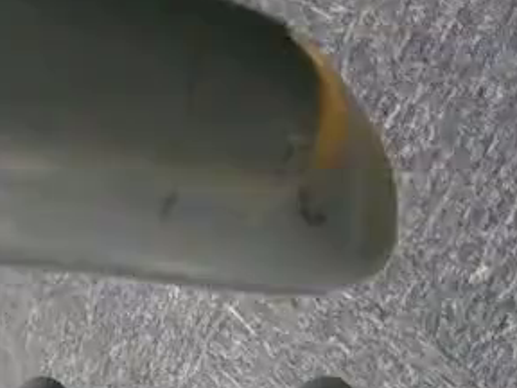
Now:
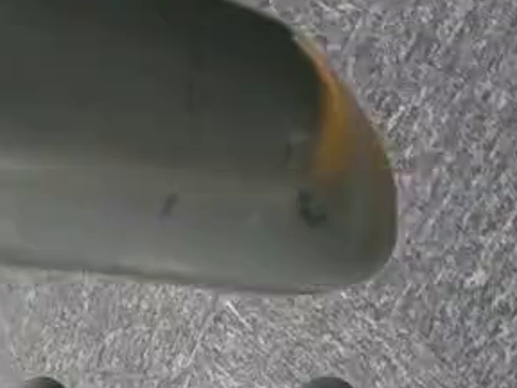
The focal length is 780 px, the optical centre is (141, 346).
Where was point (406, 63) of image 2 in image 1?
[401, 62]
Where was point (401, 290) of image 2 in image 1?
[405, 288]
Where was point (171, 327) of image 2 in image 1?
[176, 337]
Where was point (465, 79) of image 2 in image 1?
[460, 76]
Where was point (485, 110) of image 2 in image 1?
[482, 105]
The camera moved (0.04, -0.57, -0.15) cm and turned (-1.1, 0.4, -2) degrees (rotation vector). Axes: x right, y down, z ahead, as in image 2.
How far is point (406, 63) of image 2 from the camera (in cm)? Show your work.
Same point in image 1: (401, 62)
Lens distortion: small
Corrected for the turn = (401, 62) rotated by (1.1, -0.4, 2) degrees = (407, 55)
Disparity in y = 55 − 63 = -8 px, too small to triangulate
Depth ≈ 61.2 cm
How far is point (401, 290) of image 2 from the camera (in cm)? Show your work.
Same point in image 1: (405, 288)
Lens distortion: small
Corrected for the turn = (405, 288) rotated by (1.1, -0.4, 2) degrees = (401, 282)
Disparity in y = 282 − 290 = -8 px, too small to triangulate
Depth ≈ 64.9 cm
